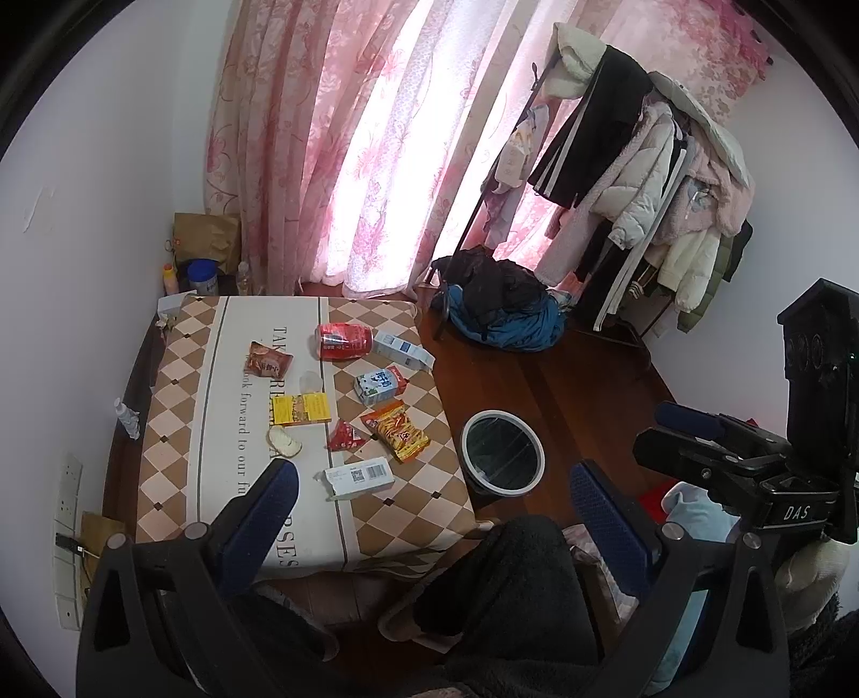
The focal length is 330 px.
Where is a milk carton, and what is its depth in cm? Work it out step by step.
Position in the image: (380, 385)
Endpoints: (356, 394), (402, 376)
Size in pixels = √((402 - 356)² + (394 - 376)²) = 49 px
Real size ≈ 9.2 cm
Depth = focal length · real size / size in pixels = 330 · 9.2 / 49 = 62.0 cm
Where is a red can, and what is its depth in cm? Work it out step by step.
Position in the image: (345, 340)
Endpoints: (315, 342), (373, 342)
Size in pixels = 373 - 315 = 58 px
Real size ≈ 11.2 cm
Depth = focal length · real size / size in pixels = 330 · 11.2 / 58 = 63.7 cm
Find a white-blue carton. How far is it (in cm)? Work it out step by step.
Position in the image: (403, 349)
Endpoints: (373, 340), (433, 365)
Size in pixels = √((433 - 373)² + (365 - 340)²) = 65 px
Real size ≈ 13.0 cm
Depth = focal length · real size / size in pixels = 330 · 13.0 / 65 = 66.0 cm
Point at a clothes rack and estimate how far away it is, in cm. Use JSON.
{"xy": [645, 177], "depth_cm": 84.0}
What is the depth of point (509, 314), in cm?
134.1
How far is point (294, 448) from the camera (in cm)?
48.6
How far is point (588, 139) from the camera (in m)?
0.86
